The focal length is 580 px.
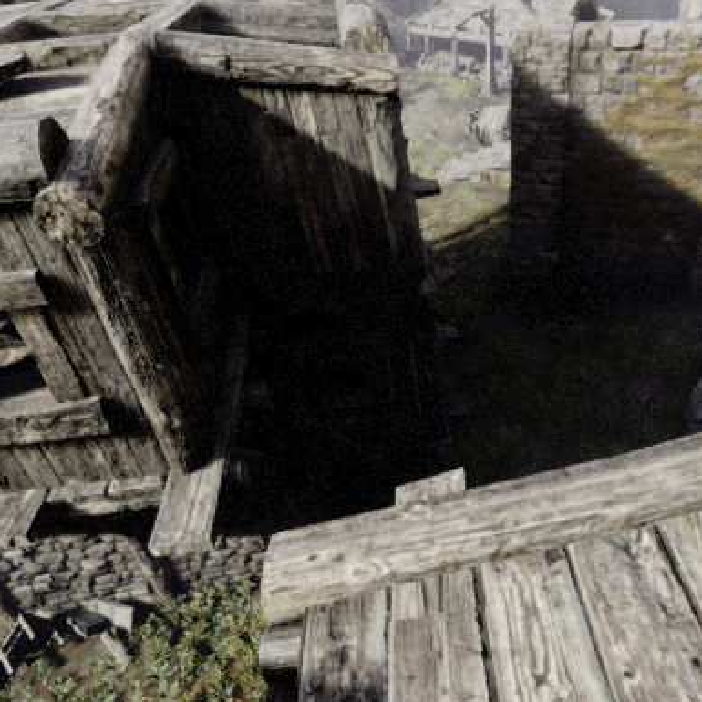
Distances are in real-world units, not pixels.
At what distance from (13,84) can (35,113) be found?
73 cm

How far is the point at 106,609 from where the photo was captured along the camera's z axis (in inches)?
403

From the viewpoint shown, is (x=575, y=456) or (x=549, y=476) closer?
(x=549, y=476)

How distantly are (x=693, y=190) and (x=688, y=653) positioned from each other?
13.8 metres

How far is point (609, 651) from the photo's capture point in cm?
232

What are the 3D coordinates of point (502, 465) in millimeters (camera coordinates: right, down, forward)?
(3011, 2180, 11500)

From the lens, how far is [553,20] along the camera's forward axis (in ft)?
40.6

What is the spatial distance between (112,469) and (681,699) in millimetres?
4609

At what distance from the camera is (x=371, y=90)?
5.59 meters

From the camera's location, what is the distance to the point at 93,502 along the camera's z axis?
5.51 metres

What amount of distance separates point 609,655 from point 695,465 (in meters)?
0.90

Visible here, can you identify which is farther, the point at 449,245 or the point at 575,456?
the point at 449,245

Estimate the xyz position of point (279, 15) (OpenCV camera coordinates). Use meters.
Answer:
(-0.89, -4.29, 7.09)

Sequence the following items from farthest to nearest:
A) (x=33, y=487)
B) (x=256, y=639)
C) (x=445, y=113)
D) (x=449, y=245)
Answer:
(x=445, y=113) > (x=449, y=245) > (x=256, y=639) > (x=33, y=487)

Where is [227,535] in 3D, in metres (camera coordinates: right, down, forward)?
(-1.83, 2.74, 9.55)

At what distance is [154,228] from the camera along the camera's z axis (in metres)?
4.85

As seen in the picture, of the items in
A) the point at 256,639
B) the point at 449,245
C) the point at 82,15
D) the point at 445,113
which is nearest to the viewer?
the point at 82,15

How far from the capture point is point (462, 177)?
79.3 feet

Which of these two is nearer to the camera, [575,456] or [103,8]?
[103,8]

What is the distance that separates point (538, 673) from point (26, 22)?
8.56 metres

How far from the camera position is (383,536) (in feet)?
9.61

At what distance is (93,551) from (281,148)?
702 cm

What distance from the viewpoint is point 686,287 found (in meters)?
14.6
